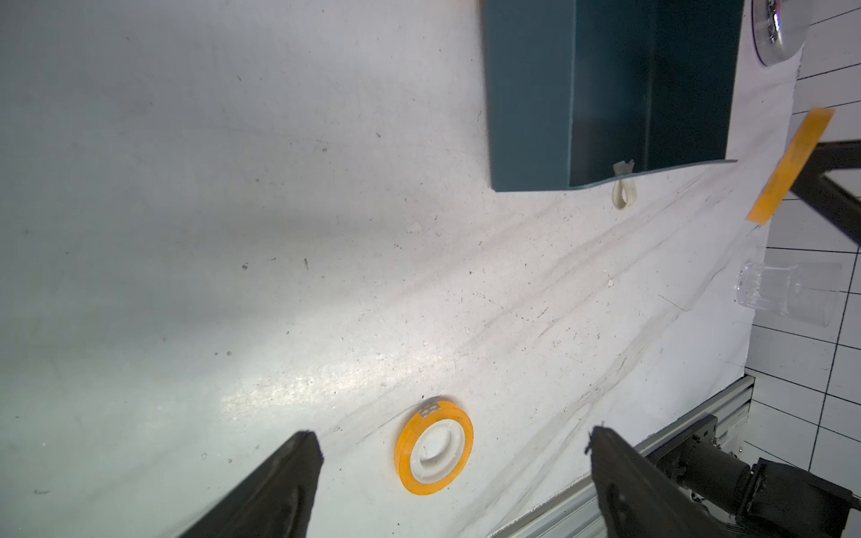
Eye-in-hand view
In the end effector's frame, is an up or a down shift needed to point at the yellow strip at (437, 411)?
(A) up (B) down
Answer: B
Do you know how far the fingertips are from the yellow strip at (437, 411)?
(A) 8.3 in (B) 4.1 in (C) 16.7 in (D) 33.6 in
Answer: B
